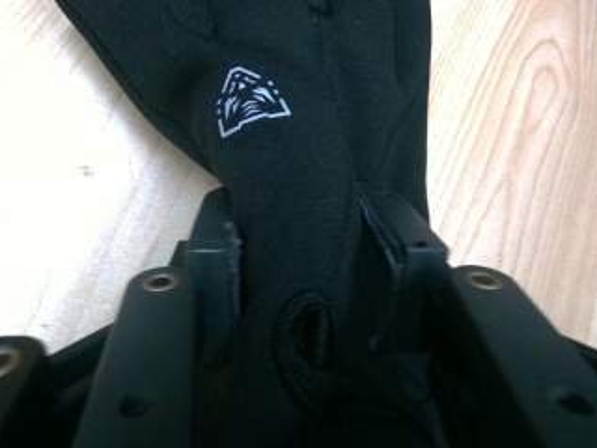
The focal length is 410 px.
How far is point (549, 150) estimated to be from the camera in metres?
0.148

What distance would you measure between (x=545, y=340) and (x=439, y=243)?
1.00 inches

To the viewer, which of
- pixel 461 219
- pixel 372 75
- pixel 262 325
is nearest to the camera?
pixel 262 325

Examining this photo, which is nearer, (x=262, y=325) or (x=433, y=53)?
(x=262, y=325)

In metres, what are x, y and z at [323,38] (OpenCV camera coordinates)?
(0.006, -0.048, 0.105)

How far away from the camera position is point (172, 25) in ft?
0.317

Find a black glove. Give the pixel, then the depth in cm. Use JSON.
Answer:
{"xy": [314, 96], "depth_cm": 9.6}

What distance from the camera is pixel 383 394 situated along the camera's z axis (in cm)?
8.6

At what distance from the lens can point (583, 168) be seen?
14.9cm

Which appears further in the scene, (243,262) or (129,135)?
(129,135)

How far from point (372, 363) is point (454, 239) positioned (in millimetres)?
57

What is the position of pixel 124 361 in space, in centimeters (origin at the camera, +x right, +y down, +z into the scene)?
(-2.4, 1.9, 5.5)

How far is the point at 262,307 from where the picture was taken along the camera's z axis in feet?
0.271

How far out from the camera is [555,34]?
16.7cm

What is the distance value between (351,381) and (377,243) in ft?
0.097

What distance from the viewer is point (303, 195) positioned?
87mm

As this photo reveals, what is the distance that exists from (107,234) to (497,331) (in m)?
0.091

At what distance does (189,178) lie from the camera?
0.113 m
